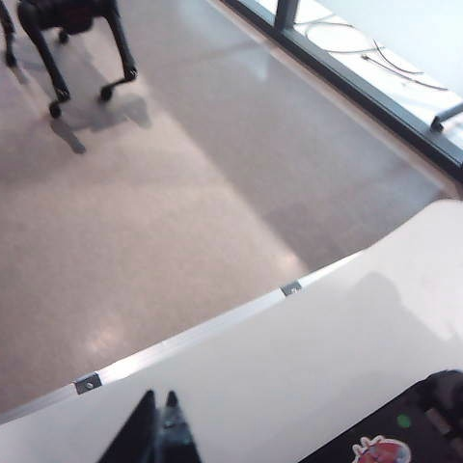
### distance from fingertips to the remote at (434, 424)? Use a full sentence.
The distance separating the remote at (434, 424) from the fingertips is 339 millimetres.

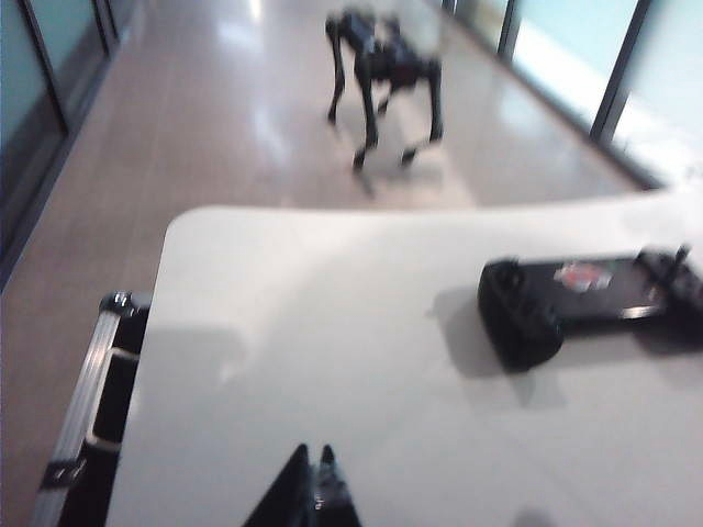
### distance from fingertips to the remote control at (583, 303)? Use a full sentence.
The distance separating the remote control at (583, 303) from the fingertips is 410 millimetres.

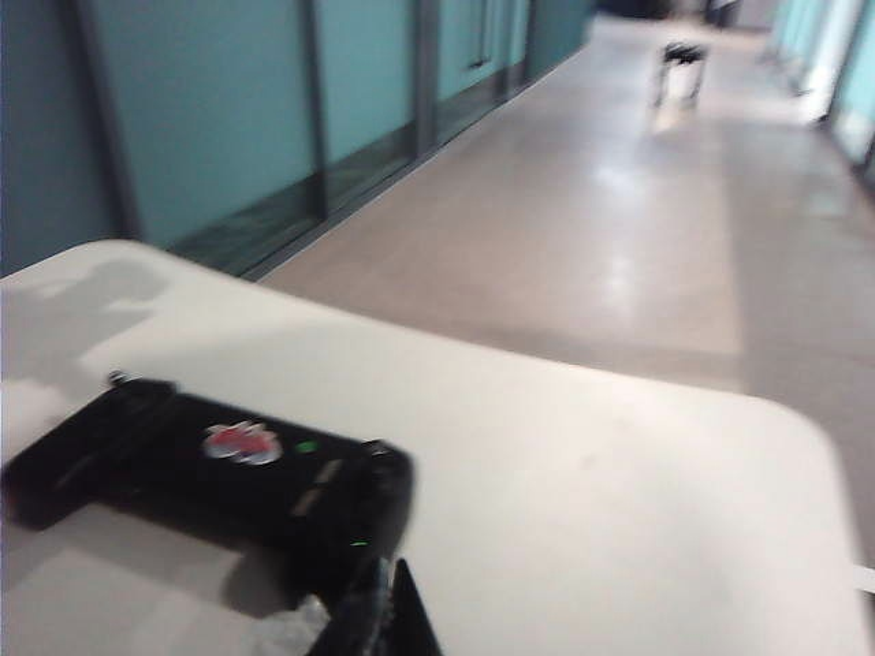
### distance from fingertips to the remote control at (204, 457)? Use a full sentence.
The distance separating the remote control at (204, 457) from the fingertips is 303 millimetres.

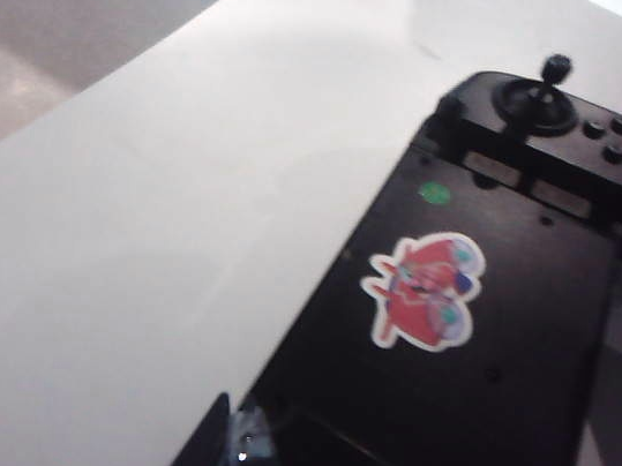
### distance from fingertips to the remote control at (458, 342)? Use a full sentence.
The distance separating the remote control at (458, 342) from the fingertips is 84 millimetres.

